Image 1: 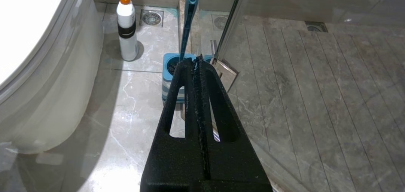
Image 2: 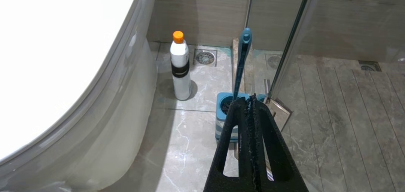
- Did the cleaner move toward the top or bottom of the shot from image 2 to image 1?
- top
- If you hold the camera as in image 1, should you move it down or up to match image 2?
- up
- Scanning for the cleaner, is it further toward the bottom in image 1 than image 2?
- no
